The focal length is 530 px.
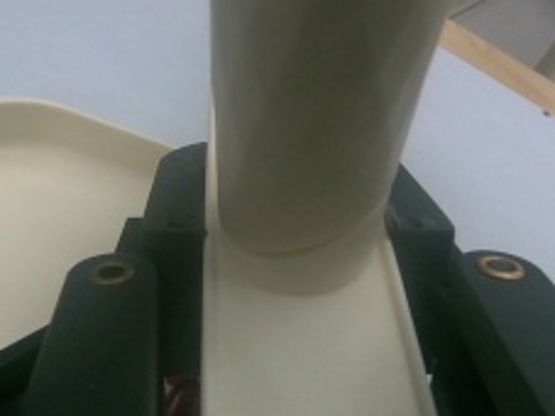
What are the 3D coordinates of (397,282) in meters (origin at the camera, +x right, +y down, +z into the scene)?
(0.018, 0.011, 0.083)

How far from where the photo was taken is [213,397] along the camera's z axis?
0.070 meters

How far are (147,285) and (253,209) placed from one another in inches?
0.75

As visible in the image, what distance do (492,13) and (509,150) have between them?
2378 mm

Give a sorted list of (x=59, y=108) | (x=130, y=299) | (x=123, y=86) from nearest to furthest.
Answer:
(x=130, y=299) → (x=59, y=108) → (x=123, y=86)

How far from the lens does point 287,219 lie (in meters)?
0.078

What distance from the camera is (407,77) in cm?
6.6

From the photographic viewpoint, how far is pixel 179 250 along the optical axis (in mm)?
84

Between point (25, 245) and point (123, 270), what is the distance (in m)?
0.095

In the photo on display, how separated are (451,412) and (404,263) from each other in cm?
2.3

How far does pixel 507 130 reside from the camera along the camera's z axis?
292mm

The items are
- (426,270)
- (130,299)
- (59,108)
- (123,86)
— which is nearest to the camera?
(130,299)

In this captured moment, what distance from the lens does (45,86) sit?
20.2 cm

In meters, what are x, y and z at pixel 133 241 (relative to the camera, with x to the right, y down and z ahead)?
(-0.025, 0.006, 0.090)

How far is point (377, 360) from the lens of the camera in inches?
2.94

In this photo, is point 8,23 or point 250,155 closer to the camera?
point 250,155

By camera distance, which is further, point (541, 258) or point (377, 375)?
point (541, 258)

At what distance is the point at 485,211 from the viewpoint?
0.238 meters

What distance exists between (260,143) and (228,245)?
0.88 inches

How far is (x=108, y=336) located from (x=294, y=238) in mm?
31

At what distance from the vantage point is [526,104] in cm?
32.4

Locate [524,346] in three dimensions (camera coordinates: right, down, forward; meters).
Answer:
(0.028, 0.016, 0.063)

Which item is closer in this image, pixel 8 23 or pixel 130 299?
pixel 130 299
